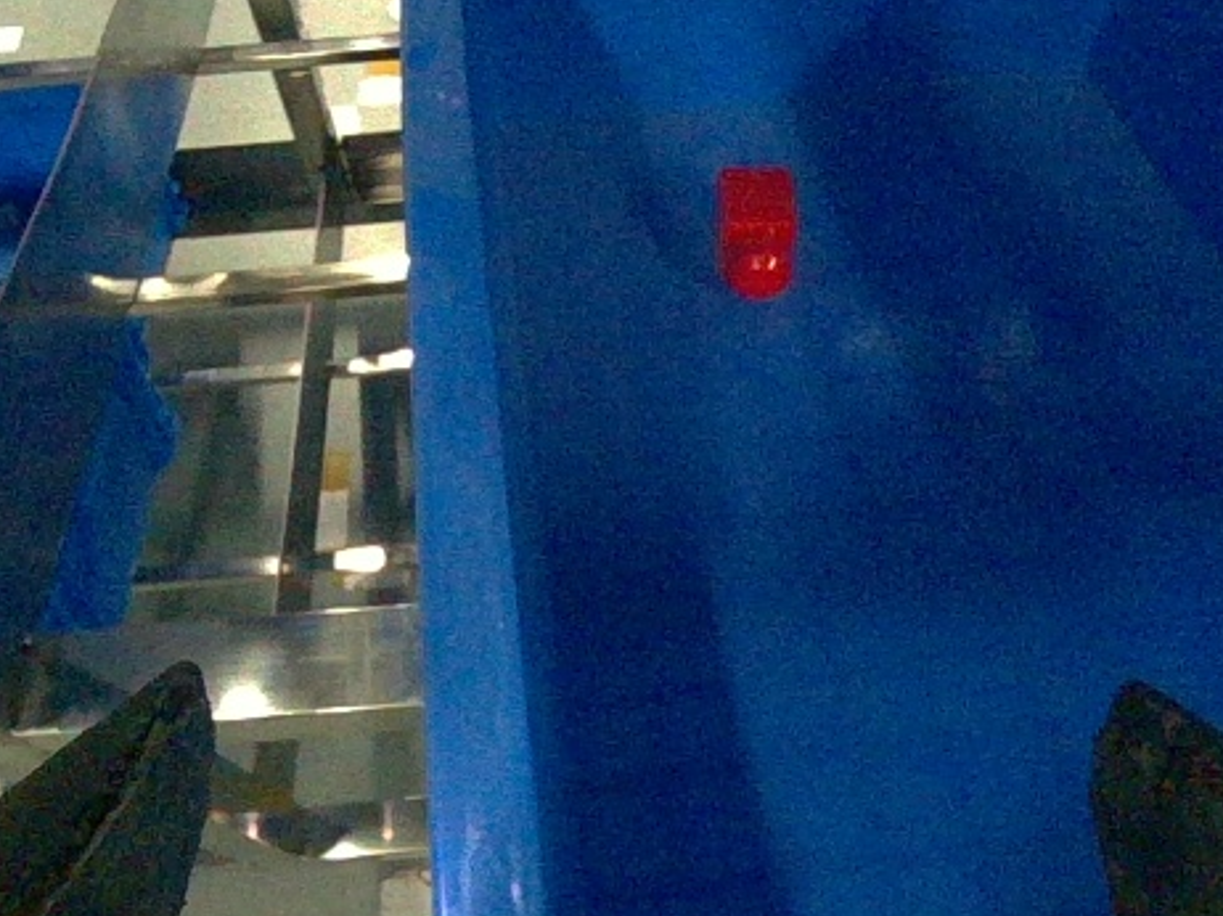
How far should the jaws open to grab the red block?
Options: 0.5 cm | 1.8 cm | 0.9 cm | 3.5 cm
Answer:
3.5 cm
What is the true length of the red block, not its size in pixels?
Options: 6.1 cm | 9.9 cm
Answer:
6.1 cm
i need the depth for the red block
Options: 45.3 cm | 87.3 cm | 23.5 cm
Answer:
45.3 cm
